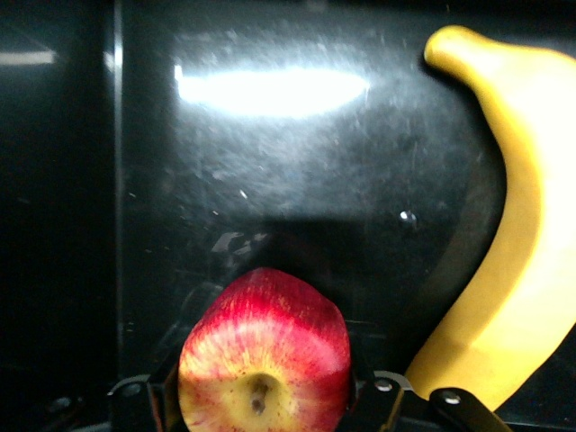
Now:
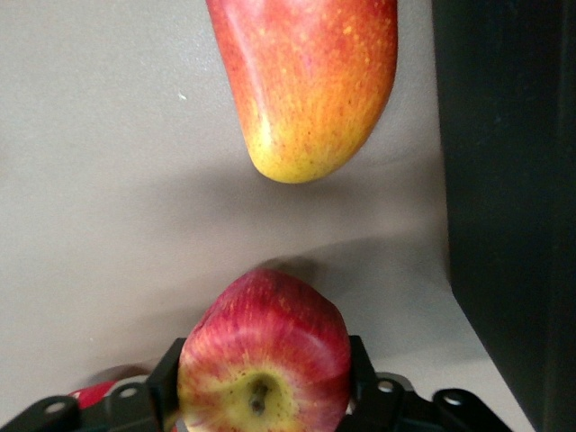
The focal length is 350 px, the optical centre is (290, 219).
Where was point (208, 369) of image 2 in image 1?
moved
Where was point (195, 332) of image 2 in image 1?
moved
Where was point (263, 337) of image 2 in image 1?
moved
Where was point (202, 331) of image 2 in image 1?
moved
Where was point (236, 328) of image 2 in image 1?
moved
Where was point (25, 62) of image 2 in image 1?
out of view
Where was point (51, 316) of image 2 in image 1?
out of view
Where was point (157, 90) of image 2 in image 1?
out of view
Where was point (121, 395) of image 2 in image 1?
on the gripper
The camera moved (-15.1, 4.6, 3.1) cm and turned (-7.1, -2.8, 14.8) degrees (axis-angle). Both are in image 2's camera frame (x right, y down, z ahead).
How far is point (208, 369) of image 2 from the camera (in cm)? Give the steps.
Match in image 1: it moved, so can't triangulate
Estimated depth: about 12.5 cm
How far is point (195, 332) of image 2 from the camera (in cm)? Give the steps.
Match in image 1: it moved, so can't triangulate
Estimated depth: about 13.4 cm
